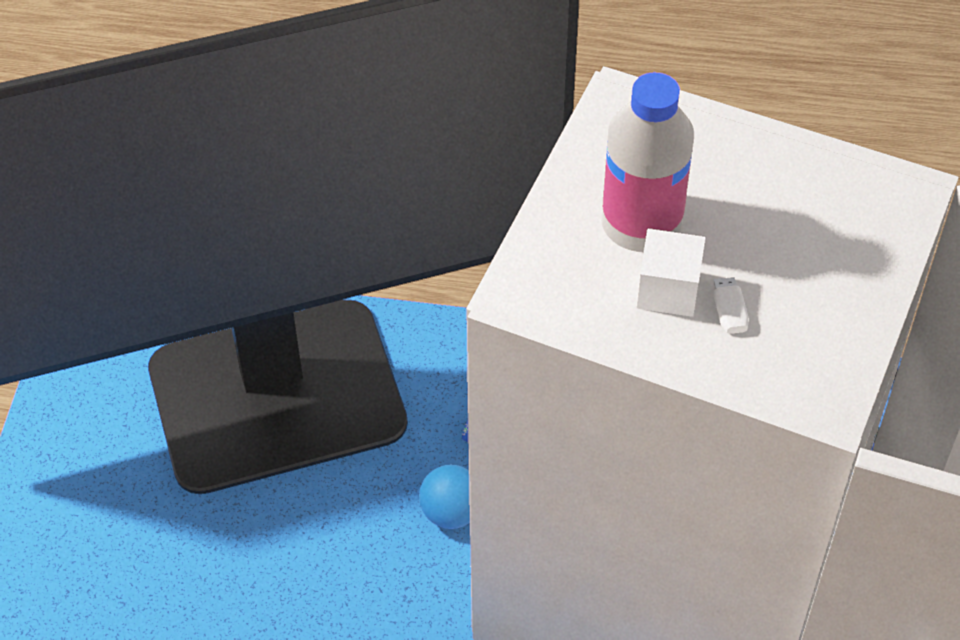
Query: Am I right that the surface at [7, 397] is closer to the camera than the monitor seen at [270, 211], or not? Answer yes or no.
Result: no
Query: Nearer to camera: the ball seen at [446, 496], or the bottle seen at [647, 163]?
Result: bottle
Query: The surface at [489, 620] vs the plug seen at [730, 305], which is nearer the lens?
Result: plug seen at [730, 305]
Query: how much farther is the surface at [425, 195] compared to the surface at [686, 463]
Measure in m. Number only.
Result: 0.33
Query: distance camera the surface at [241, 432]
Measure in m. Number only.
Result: 1.71
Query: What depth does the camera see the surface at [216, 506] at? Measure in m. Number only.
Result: 1.67
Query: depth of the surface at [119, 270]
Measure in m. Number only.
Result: 1.52
